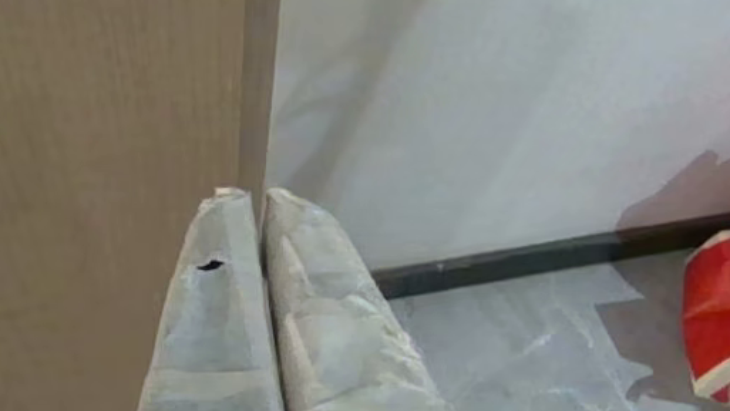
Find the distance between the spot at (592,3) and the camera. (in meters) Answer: about 0.618 m
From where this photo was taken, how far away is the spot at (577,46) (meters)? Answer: about 0.655 m
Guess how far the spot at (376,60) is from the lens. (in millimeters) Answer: about 607 mm
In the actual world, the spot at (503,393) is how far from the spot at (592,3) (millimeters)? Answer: about 395 mm
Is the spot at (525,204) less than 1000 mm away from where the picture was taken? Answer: yes
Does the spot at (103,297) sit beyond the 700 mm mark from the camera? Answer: no
